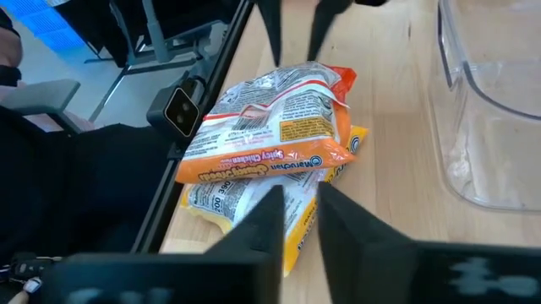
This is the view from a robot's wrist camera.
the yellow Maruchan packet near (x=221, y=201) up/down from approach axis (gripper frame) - down 2.2in
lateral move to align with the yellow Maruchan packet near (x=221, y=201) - left 2.0in
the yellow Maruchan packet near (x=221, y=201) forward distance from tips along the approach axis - 3.6in
